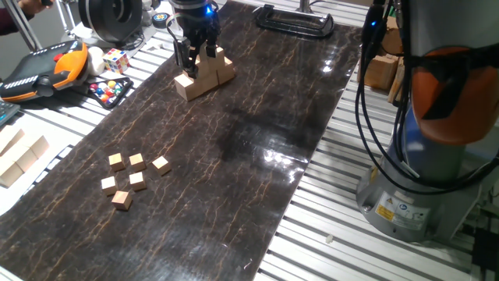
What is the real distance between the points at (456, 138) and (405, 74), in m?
0.113
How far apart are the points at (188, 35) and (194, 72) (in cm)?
8.5
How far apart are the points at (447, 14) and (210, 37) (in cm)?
49.0
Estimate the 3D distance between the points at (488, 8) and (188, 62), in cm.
53.1
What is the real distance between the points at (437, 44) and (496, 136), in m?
0.161
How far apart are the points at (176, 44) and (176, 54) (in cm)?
2.4
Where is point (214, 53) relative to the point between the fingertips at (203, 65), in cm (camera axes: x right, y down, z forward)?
2.6, -3.3, 1.3
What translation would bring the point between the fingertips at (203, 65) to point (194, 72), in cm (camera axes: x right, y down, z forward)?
-1.3, 2.3, -4.6
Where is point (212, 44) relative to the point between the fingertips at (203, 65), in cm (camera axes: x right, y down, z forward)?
2.2, -4.9, -0.2
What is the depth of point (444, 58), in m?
0.468
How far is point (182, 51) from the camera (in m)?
0.736
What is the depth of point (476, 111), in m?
0.473
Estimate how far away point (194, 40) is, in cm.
75.7
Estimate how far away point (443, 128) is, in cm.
49.9
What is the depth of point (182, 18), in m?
0.718
